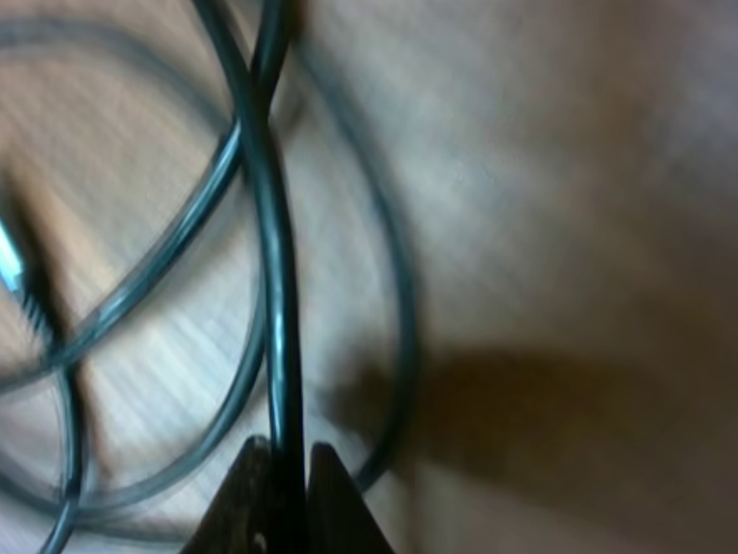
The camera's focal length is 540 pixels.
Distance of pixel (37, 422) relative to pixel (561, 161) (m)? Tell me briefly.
Approximately 0.144 meters.

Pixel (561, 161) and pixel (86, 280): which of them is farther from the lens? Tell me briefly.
Pixel (86, 280), it's more distant.

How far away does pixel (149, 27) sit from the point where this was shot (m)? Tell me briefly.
I'd estimate 0.098 meters.

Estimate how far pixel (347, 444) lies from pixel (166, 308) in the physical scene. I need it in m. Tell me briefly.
I'd say 0.048 meters.

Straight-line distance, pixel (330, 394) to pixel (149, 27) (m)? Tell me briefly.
My estimate is 0.079 meters.

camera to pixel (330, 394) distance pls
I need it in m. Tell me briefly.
Somewhere near 0.108 meters.

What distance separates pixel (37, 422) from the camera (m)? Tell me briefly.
About 0.140 meters.

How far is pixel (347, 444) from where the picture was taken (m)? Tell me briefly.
It's 0.110 meters away.

